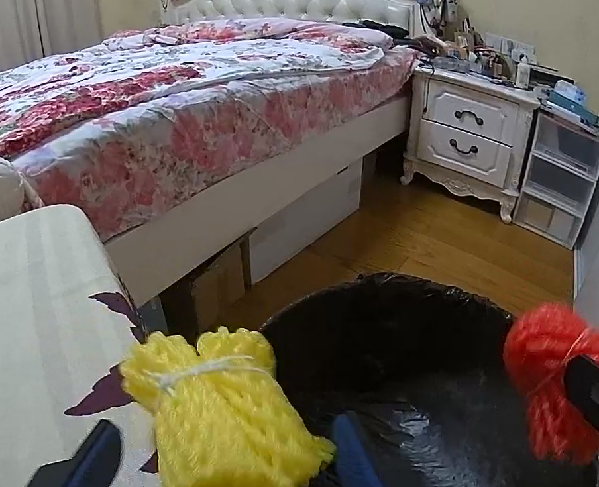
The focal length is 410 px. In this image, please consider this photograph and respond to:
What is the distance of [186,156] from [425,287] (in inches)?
21.68

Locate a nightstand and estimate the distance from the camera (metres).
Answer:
[466, 136], 1.579 metres

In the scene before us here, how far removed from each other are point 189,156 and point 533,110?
53.73 inches

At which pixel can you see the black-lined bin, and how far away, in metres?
(419, 341), 0.346 metres

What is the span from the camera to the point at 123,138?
60.4 centimetres

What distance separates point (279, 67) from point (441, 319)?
850mm

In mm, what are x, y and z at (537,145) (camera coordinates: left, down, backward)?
(-1007, -451, -1467)

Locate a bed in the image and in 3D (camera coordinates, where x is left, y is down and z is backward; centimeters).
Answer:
(187, 96), at (20.0, -29.0, -72.9)

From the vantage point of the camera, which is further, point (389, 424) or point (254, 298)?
point (254, 298)

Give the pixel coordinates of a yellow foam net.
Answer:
[227,440]

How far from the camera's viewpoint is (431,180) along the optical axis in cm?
191.0

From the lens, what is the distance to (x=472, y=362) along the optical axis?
327 mm

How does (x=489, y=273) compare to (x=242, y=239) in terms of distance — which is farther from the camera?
(x=489, y=273)

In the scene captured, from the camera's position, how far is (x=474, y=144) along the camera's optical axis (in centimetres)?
157.3

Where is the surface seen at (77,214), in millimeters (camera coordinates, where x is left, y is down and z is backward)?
(174, -29, -290)

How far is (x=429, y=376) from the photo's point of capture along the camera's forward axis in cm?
34.8

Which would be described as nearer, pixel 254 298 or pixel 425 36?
pixel 254 298

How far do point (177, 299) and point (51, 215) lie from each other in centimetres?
67.9

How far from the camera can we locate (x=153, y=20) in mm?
2657

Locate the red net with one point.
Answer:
(552, 387)

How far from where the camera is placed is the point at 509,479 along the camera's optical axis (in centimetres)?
24.5

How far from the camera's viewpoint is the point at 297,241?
1.317 metres
